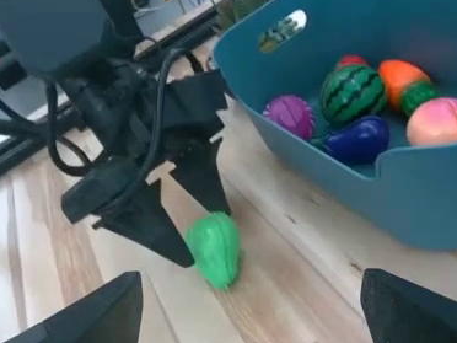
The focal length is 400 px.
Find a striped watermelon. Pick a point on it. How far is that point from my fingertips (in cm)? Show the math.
Where the fingertips would meet: pixel (254, 285), depth ≈ 10.9 cm
Striped watermelon: pixel (354, 90), depth ≈ 36.0 cm
Ahead = object depth - fingertip depth = 36.0 - 10.9 = 25.1 cm
Right of the fingertips ≈ 11.5 cm
Down from the fingertips ≈ -13.3 cm
Distance = sqrt(ahead^2 + right^2 + down^2) = sqrt(25.1^2 + 11.5^2 + (-13.3)^2) = 30.6 cm
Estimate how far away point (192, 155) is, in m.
0.376
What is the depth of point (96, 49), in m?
0.245
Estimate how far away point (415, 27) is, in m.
0.370
